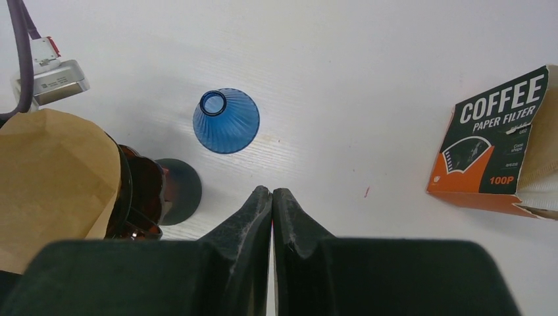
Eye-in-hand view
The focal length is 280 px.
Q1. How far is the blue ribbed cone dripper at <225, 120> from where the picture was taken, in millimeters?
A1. about 354 millimeters

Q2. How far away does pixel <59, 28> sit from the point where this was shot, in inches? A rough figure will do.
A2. about 17 inches

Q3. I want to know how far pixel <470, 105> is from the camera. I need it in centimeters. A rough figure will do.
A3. about 36 centimeters

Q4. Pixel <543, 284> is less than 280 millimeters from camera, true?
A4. no

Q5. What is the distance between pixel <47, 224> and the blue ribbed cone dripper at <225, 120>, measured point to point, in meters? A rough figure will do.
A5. about 0.22 meters

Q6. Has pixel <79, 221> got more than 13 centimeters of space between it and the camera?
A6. yes

